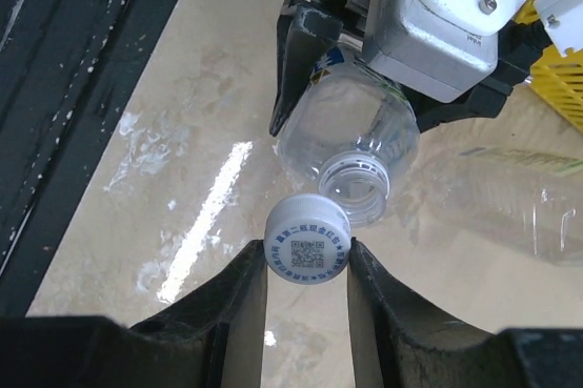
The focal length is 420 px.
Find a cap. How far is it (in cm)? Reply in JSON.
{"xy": [306, 241], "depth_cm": 13.3}
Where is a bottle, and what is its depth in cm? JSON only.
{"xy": [563, 209], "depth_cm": 31.0}
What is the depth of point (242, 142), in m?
0.395
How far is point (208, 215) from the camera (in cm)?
40.0
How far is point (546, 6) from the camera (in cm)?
13.7
